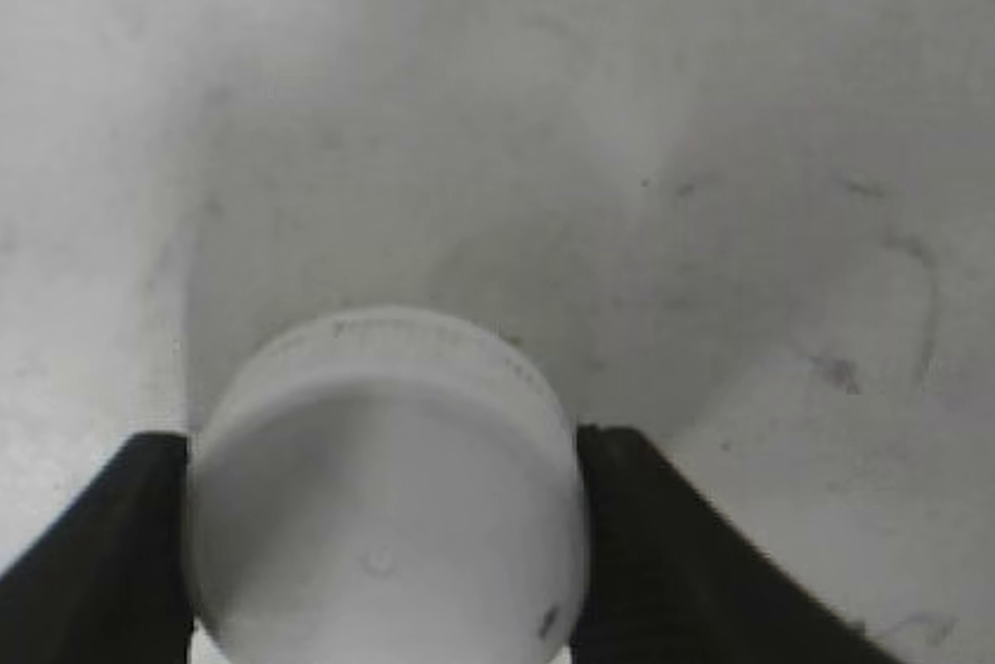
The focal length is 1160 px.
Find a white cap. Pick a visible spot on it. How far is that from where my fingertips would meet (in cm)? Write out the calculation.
Where the fingertips would meet: at (386, 519), depth: about 12.1 cm
White cap: at (384, 516), depth: about 10.7 cm
Forward = object depth - fingertip depth = 10.7 - 12.1 = -1.4 cm
Right of the fingertips: about 0.0 cm
Down from the fingertips: about -0.3 cm
Straight-line distance = sqrt(forward^2 + right^2 + down^2) = sqrt((-1.4)^2 + 0.0^2 + (-0.3)^2) = 1.4 cm
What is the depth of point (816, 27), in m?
0.11
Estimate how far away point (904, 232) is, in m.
0.11
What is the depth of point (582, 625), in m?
0.11
